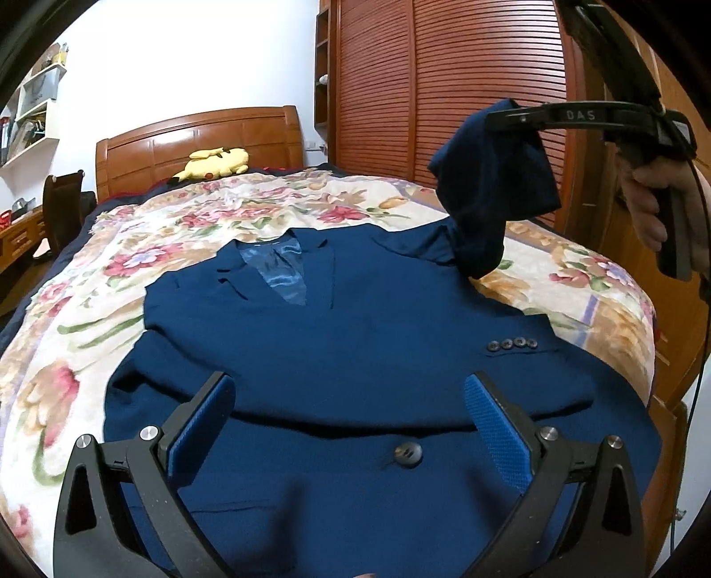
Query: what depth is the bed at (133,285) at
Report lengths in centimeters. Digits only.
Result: 39.8
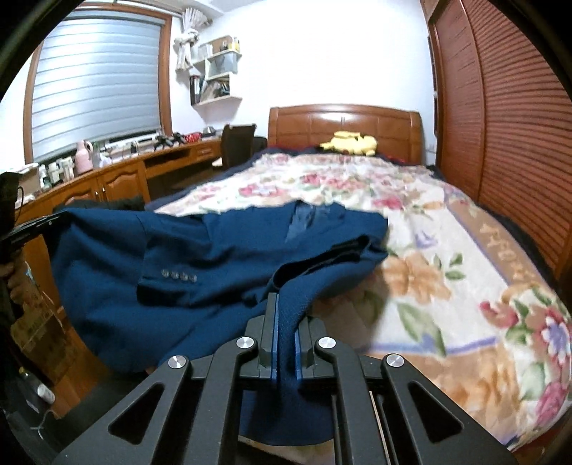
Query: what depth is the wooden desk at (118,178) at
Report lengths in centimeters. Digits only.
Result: 106.2
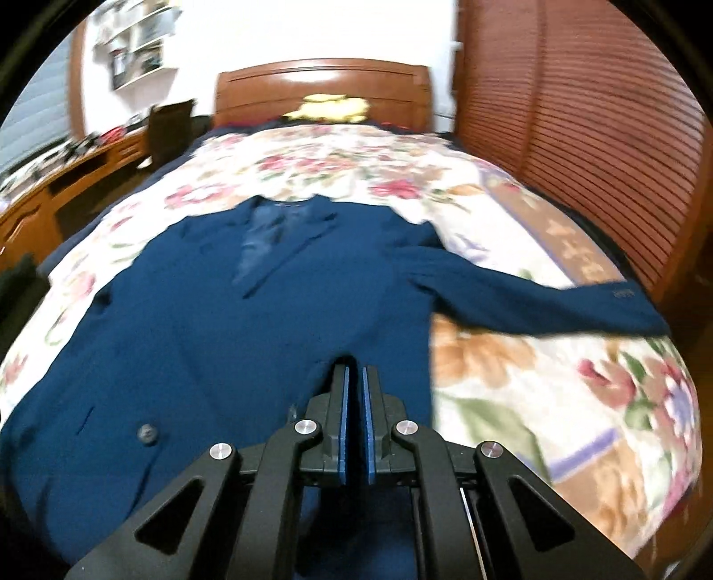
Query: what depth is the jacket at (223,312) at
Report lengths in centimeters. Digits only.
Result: 26.4
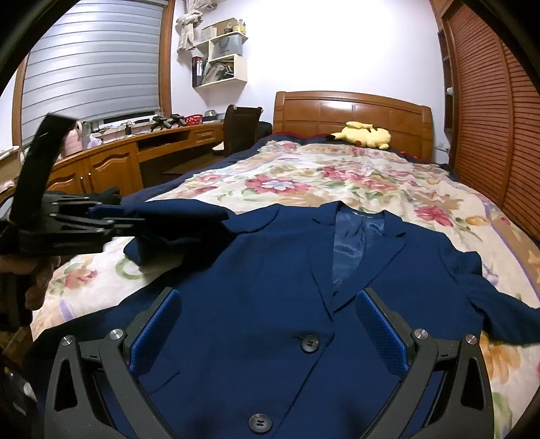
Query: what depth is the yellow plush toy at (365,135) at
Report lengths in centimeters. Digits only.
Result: 124.9
